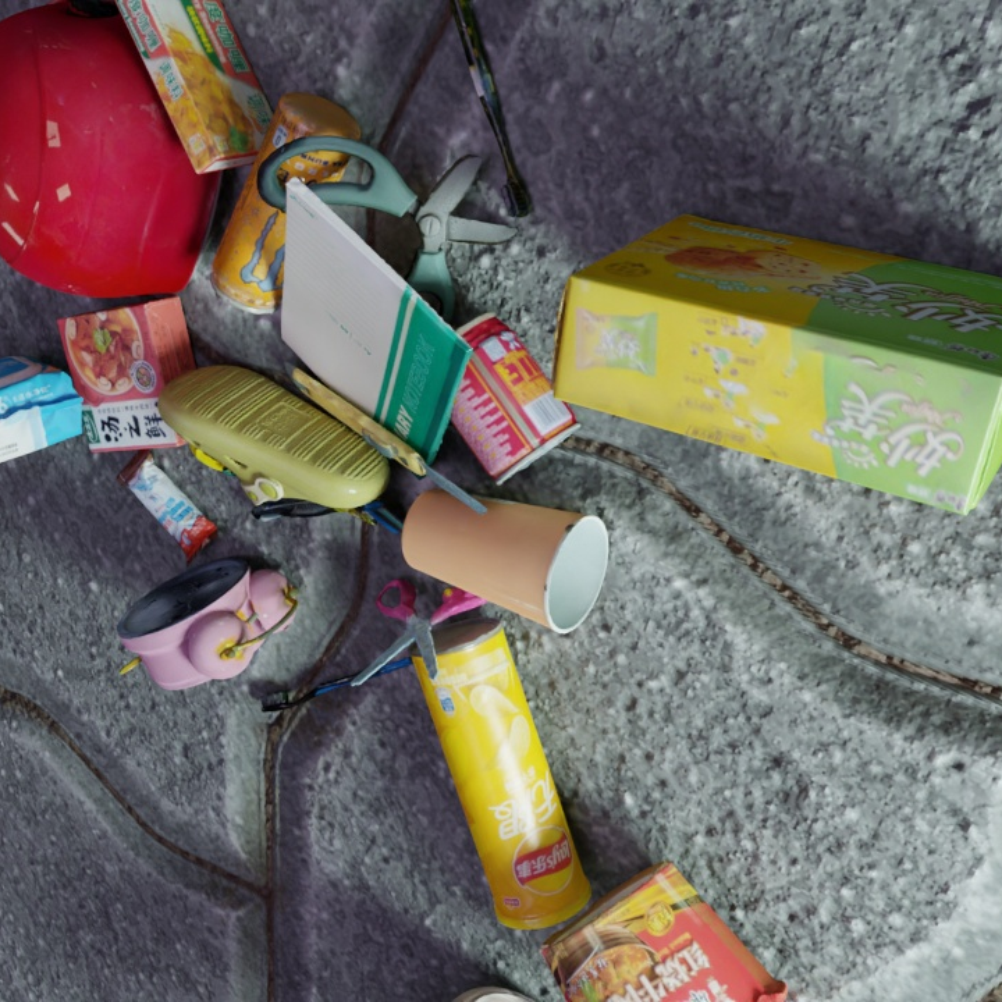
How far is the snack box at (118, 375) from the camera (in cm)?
102.6
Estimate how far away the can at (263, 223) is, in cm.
87.3
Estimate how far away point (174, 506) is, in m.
1.04
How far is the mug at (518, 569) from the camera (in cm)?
85.1
